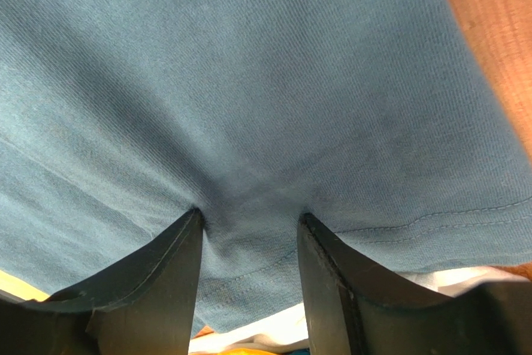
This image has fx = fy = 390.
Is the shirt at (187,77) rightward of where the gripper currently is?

No

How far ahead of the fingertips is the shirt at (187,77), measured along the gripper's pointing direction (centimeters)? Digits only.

0.9

